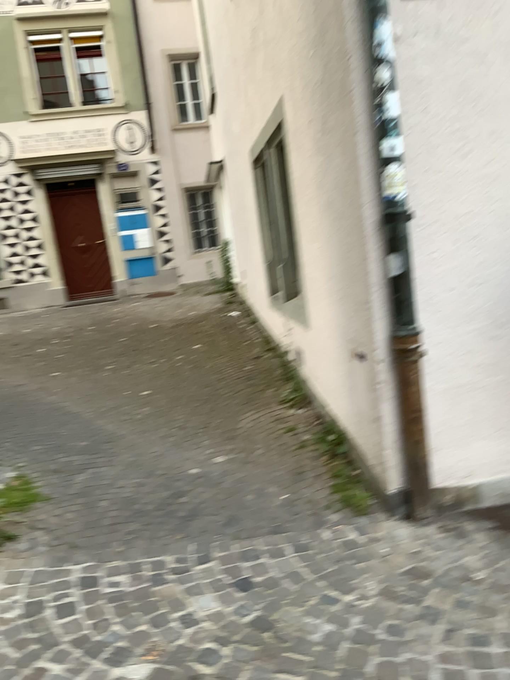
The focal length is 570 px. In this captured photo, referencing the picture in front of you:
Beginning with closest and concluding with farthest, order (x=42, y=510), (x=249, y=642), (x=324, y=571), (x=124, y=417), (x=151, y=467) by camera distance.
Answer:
(x=249, y=642)
(x=324, y=571)
(x=42, y=510)
(x=151, y=467)
(x=124, y=417)

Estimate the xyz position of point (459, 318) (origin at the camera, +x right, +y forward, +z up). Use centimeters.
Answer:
(97, 272, 9)

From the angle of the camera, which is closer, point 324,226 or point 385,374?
point 385,374

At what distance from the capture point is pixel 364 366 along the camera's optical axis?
297cm

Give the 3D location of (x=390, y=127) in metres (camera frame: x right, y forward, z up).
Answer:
(0.58, 2.46, 0.91)

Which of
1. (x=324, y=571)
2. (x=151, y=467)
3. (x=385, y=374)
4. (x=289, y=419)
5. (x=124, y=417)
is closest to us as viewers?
(x=324, y=571)

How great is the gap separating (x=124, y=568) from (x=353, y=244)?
1843mm

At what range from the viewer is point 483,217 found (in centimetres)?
266

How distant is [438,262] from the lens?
2676 millimetres

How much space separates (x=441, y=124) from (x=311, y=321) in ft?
6.40

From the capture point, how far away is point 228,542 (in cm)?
264

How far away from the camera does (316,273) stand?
12.5 ft

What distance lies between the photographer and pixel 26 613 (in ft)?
7.25

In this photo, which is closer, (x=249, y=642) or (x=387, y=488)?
(x=249, y=642)

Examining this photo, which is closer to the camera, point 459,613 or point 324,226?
point 459,613

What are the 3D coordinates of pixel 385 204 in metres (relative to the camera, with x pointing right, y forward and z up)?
(0.57, 2.52, 0.59)

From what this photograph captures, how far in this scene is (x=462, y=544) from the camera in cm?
251

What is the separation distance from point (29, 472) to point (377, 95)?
2954 millimetres

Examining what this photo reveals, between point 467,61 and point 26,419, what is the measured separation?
13.5 ft

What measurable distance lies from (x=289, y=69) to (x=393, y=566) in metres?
3.04

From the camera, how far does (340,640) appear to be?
6.46 feet

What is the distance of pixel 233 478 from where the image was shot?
3.36m

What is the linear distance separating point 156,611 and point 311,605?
1.93 feet
